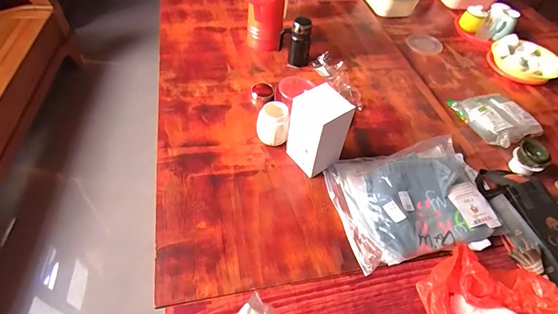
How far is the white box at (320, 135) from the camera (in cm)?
84.7
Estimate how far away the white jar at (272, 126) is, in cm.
93.0
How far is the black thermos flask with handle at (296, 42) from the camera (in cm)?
116.5
